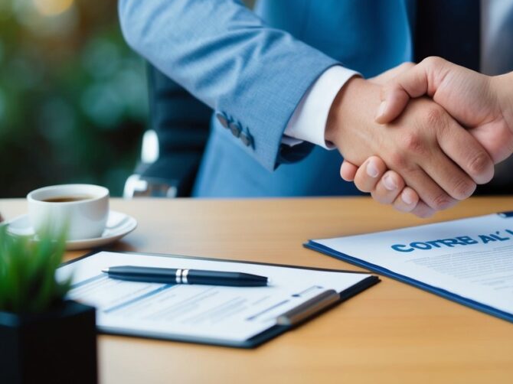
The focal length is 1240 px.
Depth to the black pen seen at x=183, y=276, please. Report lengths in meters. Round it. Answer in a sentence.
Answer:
The camera sees the black pen seen at x=183, y=276 at a depth of 0.86 m.
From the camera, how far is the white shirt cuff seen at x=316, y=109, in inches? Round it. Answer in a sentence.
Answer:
In this image, the depth of the white shirt cuff seen at x=316, y=109 is roughly 44 in.
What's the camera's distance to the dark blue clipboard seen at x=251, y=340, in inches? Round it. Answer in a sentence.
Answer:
The dark blue clipboard seen at x=251, y=340 has a depth from the camera of 30 in.
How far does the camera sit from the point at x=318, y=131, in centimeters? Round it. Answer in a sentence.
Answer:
The point at x=318, y=131 sits 113 cm from the camera.
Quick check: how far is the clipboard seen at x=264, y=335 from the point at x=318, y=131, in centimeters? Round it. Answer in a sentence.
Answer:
Taking depth into account, the clipboard seen at x=264, y=335 and the point at x=318, y=131 are 37 cm apart.
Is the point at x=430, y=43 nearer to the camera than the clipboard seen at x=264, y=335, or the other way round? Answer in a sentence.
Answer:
Comparing the clipboard seen at x=264, y=335 with the point at x=430, y=43, the nearer to the camera is the clipboard seen at x=264, y=335.
